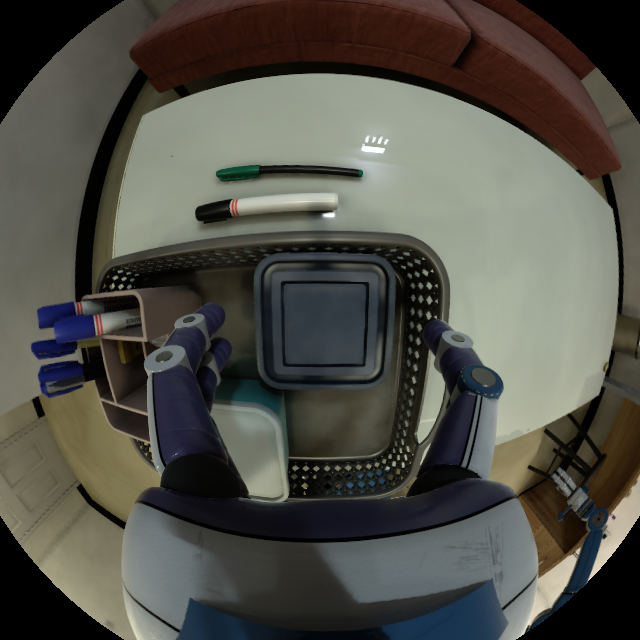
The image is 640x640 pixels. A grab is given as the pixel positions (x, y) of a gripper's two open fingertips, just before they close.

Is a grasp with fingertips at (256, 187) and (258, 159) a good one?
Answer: Yes

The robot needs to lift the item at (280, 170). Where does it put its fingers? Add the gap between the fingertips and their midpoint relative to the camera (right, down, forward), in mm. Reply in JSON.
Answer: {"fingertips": [[285, 184], [288, 159]], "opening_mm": 29, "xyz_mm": [-32, -145, 186]}

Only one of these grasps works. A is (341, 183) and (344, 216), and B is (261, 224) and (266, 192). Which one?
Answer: B

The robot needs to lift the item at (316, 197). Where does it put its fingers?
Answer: [[264, 190], [264, 225]]

